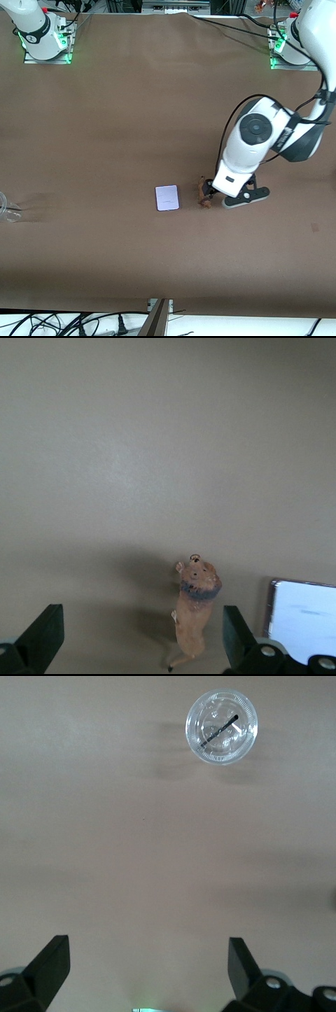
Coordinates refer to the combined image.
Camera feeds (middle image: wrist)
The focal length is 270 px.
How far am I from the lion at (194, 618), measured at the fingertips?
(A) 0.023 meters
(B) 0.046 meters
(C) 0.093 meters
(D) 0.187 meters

C

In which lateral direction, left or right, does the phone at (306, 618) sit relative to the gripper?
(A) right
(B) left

A

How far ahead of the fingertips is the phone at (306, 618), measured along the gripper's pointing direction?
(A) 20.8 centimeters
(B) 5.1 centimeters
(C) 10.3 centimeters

C

